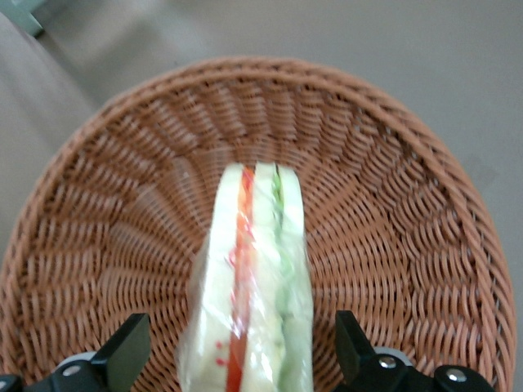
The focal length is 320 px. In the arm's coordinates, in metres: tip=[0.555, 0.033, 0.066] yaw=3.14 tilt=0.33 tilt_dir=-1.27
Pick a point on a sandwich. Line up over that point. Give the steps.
Sandwich: at (257, 269)
Going straight down, the gripper lands at: (240, 302)
Gap right in the image: about 0.012 m
Gap up in the image: about 0.018 m
Image right, in the arm's axes = (cos(yaw), sin(yaw)) = (cos(3.14), sin(3.14)) = (-1.000, 0.002)
Image up, in the arm's axes = (-sin(yaw), cos(yaw)) = (-0.002, -1.000)
Move = gap right * image right + gap up * image up = 0.012 * (-1.000, 0.002) + 0.018 * (-0.002, -1.000) = (-0.012, -0.018) m
Goal = tip + move = (0.555, 0.033) + (-0.012, -0.018) = (0.543, 0.015) m
Length of the move = sqrt((-0.012)^2 + (-0.018)^2) = 0.022 m
Lined up before the move (within 0.02 m)? 0.022 >= 0.02, so no
